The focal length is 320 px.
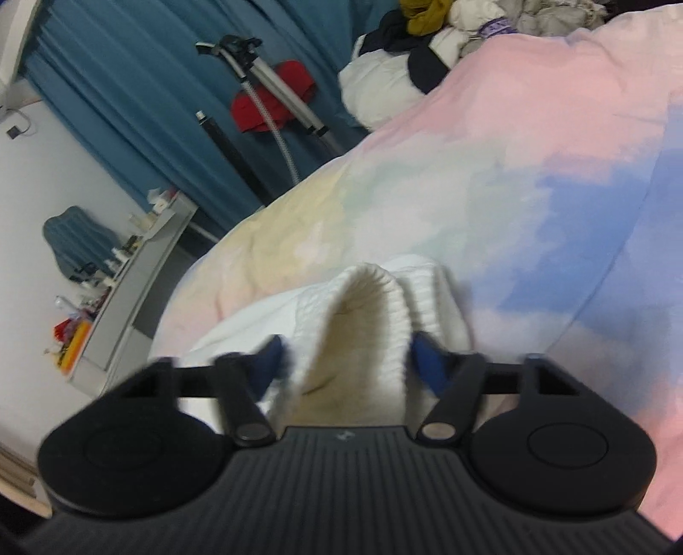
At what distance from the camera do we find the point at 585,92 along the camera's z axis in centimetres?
21.7

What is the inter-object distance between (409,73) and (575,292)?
0.925 meters

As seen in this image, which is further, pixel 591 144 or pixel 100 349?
pixel 100 349

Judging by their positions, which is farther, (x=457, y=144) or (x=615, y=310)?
(x=457, y=144)

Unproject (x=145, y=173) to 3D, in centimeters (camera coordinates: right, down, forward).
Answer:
(-128.5, -63.6, 164.4)

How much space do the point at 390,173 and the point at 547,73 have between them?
24.1cm

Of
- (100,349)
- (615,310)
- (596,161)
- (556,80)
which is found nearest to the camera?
(615,310)

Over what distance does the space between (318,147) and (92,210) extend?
56.74 inches

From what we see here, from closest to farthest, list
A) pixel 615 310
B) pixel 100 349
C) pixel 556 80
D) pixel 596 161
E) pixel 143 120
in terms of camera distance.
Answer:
pixel 615 310
pixel 596 161
pixel 556 80
pixel 100 349
pixel 143 120

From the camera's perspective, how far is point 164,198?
1.702 m

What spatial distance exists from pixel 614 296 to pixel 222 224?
82.05 inches

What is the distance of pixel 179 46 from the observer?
3.653 ft

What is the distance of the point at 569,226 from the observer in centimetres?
18.8

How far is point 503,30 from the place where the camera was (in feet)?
1.952

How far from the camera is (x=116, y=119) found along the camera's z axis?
1351 mm

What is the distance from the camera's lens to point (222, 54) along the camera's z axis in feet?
3.236

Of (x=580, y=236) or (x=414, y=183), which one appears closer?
(x=580, y=236)

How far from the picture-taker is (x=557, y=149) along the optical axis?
0.221m

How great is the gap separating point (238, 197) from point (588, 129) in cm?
185.5

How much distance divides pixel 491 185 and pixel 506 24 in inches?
30.17

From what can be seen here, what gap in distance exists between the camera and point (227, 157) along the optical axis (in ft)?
3.659

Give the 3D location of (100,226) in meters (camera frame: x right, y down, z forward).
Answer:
(-1.511, -0.290, 1.481)

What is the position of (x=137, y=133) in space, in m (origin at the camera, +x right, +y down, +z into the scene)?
(-1.258, -0.838, 1.451)
